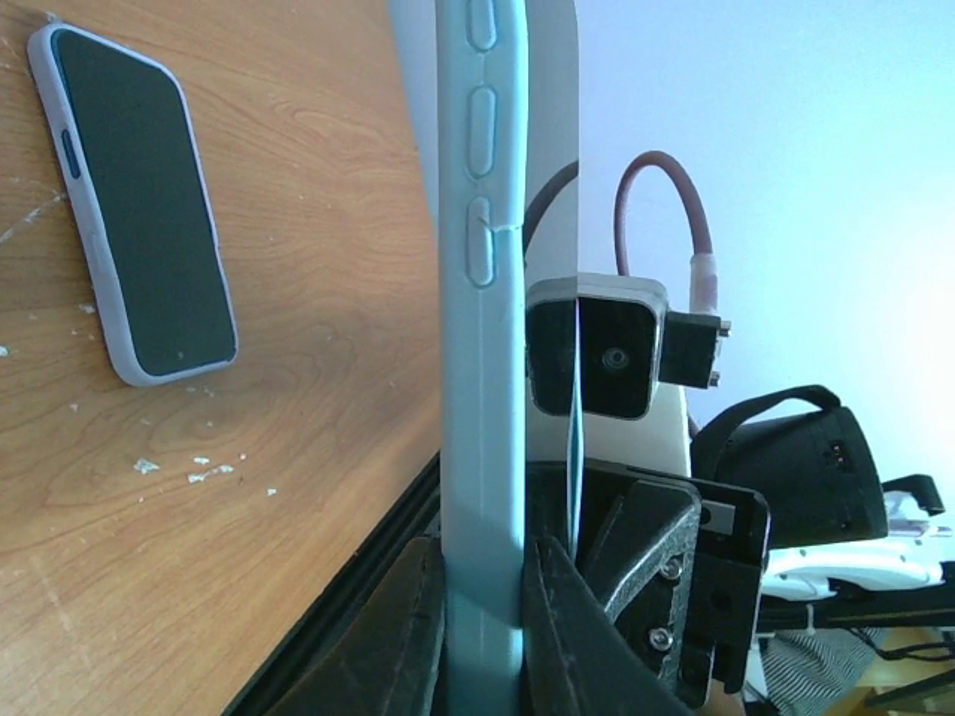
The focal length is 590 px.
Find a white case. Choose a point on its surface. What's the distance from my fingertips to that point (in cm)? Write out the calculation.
Where the fingertips would meet: pixel (481, 573), depth ~ 9.5 cm
White case: pixel (111, 306), depth ~ 23.8 cm
Ahead = object depth - fingertip depth = 23.8 - 9.5 = 14.3 cm
Right of the fingertips ~ -15.0 cm
Down from the fingertips ~ -5.7 cm
Total distance = sqrt(ahead**2 + right**2 + down**2) = sqrt(14.3**2 + (-15.0)**2 + (-5.7)**2) = 21.5 cm
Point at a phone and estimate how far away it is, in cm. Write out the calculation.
Position in the image: (114, 105)
Edge pixels: (95, 34), (187, 376)
Apparent size = sqrt((187 - 95)**2 + (376 - 34)**2) = 354 px
Actual size ~ 15.2 cm
Distance from the camera = focal length * actual size / apparent size = 590 * 15.2 / 354 = 25.3 cm
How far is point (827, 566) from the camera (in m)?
0.383
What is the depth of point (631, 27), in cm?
67.0
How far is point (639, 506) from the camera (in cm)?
16.5
